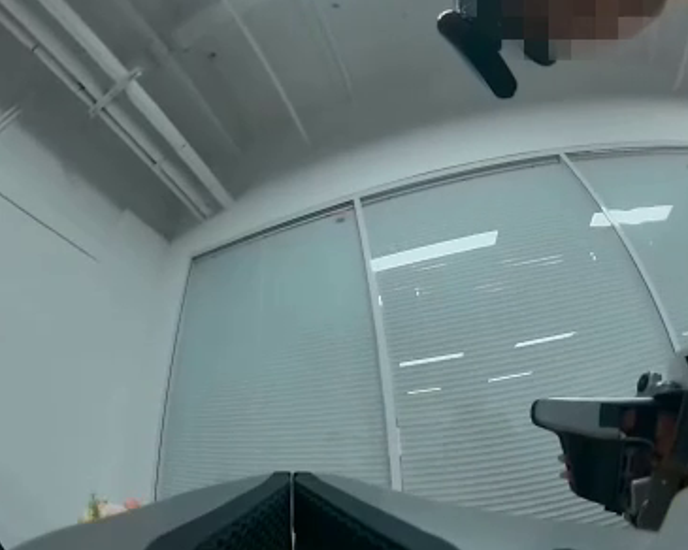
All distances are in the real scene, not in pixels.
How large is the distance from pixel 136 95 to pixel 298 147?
1101mm

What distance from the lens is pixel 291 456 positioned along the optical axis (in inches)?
34.80

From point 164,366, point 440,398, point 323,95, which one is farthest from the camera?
point 323,95

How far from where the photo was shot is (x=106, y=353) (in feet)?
3.558

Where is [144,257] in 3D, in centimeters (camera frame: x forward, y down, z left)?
(158.7, -16.9, 127.2)

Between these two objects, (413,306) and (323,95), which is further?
(323,95)

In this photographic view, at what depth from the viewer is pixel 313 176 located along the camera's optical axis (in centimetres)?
175.3

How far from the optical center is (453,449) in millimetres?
783

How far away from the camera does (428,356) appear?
3.220ft

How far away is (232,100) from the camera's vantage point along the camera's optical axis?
6.888 ft

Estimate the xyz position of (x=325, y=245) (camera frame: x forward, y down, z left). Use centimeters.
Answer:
(142.1, -14.5, 9.1)

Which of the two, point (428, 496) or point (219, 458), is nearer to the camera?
point (428, 496)

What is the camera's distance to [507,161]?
1.397 metres

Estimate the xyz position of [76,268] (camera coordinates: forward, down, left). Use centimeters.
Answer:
(108.6, -10.6, 133.9)

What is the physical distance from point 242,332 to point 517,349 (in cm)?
114.0

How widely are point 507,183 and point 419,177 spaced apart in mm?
430

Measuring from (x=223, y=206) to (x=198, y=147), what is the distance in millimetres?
732

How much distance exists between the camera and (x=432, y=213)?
4.440 ft

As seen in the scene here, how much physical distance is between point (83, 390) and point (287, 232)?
131.4cm

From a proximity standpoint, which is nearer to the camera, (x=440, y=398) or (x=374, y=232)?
(x=440, y=398)

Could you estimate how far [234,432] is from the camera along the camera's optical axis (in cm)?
98.5

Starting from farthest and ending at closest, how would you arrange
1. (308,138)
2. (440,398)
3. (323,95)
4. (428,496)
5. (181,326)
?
1. (323,95)
2. (308,138)
3. (181,326)
4. (440,398)
5. (428,496)

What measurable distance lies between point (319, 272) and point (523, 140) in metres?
1.356
